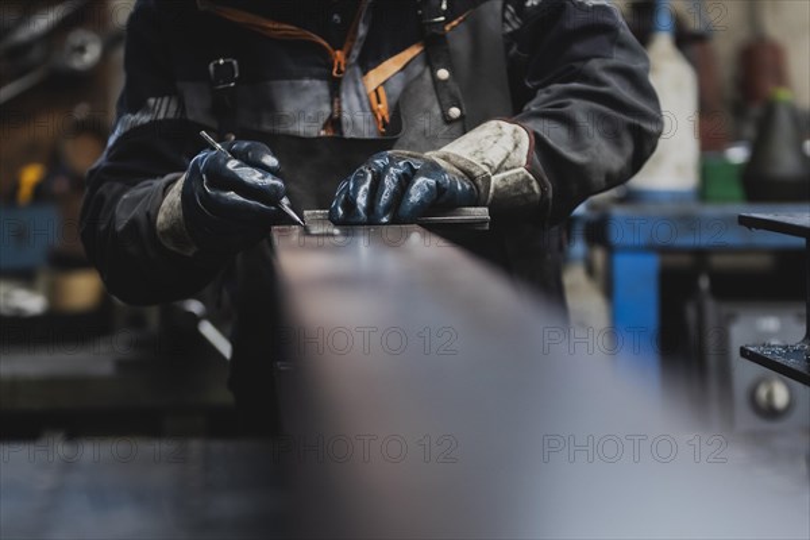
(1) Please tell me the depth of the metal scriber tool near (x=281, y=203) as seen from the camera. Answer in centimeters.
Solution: 164.2 centimeters
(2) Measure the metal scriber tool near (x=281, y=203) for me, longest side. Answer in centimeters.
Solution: 14.2 centimeters
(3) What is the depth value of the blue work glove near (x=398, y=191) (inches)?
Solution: 62.9 inches
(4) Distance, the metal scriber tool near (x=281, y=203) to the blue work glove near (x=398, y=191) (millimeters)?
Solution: 127 millimeters
